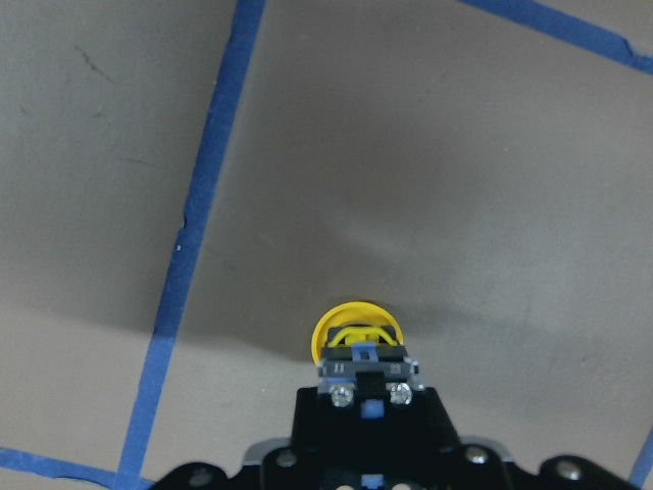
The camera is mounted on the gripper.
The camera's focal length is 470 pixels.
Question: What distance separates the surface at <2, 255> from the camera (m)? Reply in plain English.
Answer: The range from the camera to the surface at <2, 255> is 0.188 meters.

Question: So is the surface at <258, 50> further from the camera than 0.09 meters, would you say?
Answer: Yes

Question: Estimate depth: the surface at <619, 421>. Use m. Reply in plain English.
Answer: The surface at <619, 421> appears at a camera distance of 0.227 meters.

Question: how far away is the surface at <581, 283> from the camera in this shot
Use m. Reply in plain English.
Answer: Measured from the camera, the surface at <581, 283> is 0.211 meters away.

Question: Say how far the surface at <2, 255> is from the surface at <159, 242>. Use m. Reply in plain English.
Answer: Going straight from the surface at <2, 255> to the surface at <159, 242> covers 0.062 meters.

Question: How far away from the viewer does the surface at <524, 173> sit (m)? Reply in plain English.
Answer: Measured from the camera, the surface at <524, 173> is 0.199 meters away.

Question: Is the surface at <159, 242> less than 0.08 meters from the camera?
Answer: No

